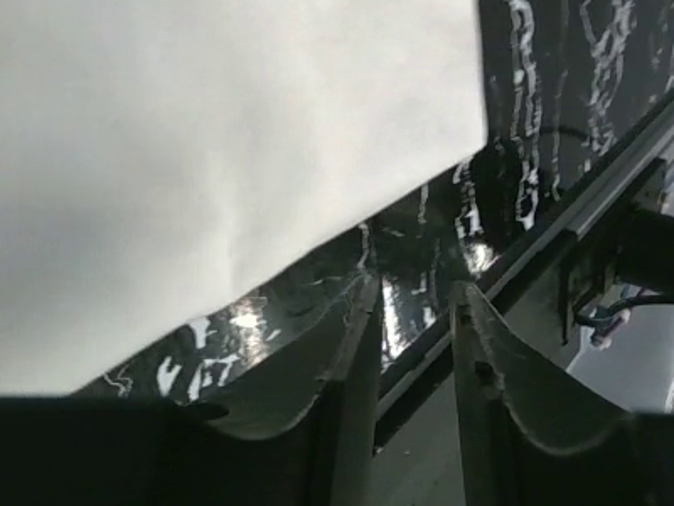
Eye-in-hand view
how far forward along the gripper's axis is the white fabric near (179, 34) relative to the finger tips 7.5 cm.
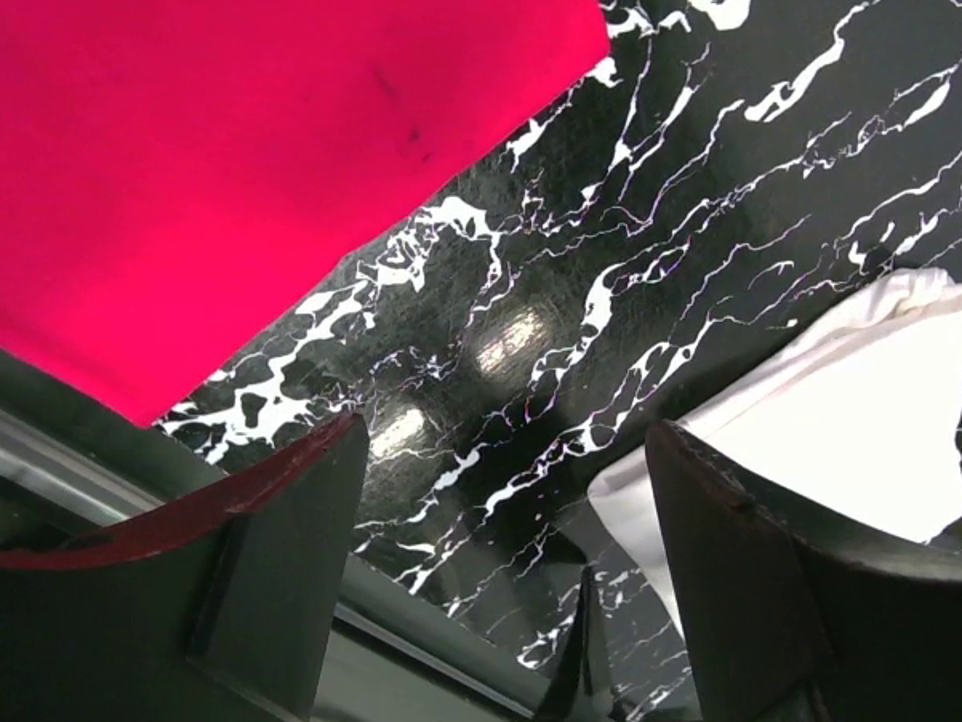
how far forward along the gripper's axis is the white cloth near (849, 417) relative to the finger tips 11.8 cm.
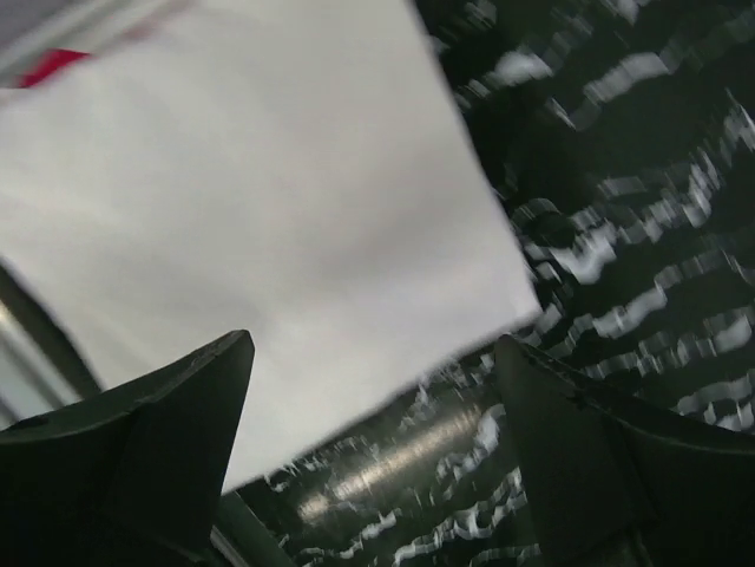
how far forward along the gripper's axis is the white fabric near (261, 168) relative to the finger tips 11.8 cm.
